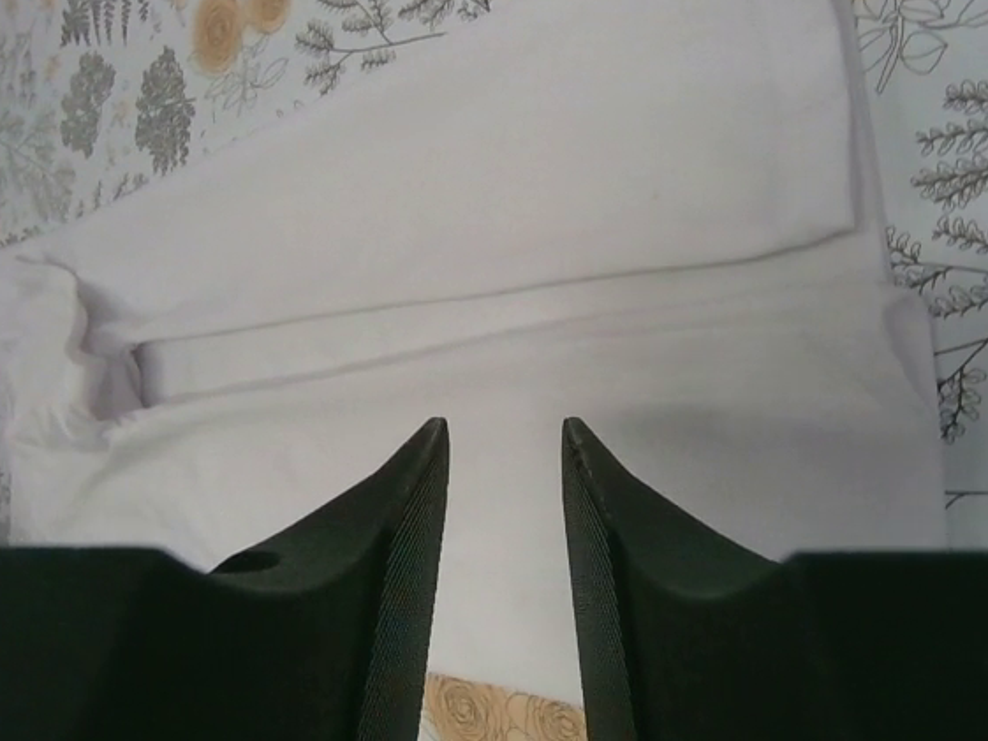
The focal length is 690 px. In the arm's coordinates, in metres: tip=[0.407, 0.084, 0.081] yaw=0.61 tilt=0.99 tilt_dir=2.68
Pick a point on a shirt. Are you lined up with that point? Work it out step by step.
Shirt: at (527, 213)
Where the gripper would land, going straight down: (644, 401)
Gap right in the image ≈ -0.041 m
Gap up in the image ≈ 0.058 m
Image right, in the arm's axes = (cos(yaw), sin(yaw)) = (cos(0.61), sin(0.61)) = (0.820, 0.573)
Image up, in the arm's axes = (-sin(yaw), cos(yaw)) = (-0.573, 0.820)
Move = gap right × image right + gap up × image up = -0.041 × (0.820, 0.573) + 0.058 × (-0.573, 0.820) = (-0.067, 0.024) m
New position = tip + move = (0.407, 0.084) + (-0.067, 0.024) = (0.340, 0.108) m
Length of the move = √((-0.067)² + 0.024²) = 0.071 m
Lined up (within 0.02 m)? 0.071 ≥ 0.02, so no
